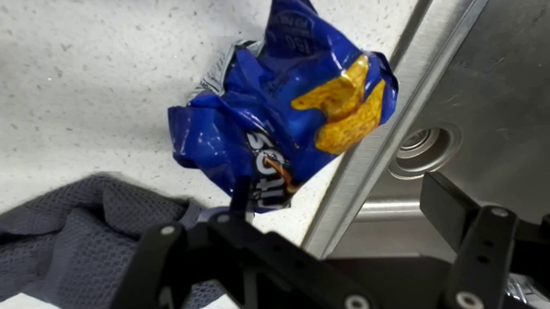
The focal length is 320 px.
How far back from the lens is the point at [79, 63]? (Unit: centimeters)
17.0 centimeters.
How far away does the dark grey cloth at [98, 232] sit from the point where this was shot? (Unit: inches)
8.4 inches.
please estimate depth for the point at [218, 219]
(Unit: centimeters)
11.6 centimeters.
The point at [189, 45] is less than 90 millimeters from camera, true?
Nope.
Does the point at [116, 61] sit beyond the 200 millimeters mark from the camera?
Nope.
